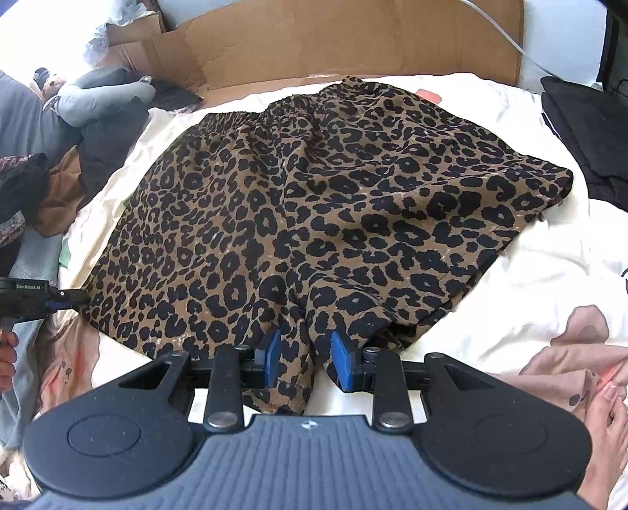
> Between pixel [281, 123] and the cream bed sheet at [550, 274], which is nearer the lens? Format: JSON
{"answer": "cream bed sheet at [550, 274]"}
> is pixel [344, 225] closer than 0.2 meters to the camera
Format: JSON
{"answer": false}
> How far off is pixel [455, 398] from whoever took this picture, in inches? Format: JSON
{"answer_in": 2.4}
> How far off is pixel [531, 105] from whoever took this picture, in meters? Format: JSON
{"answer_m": 0.331}
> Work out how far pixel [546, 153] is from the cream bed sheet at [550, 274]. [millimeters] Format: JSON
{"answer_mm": 200}
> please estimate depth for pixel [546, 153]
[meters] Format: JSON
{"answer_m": 0.282}
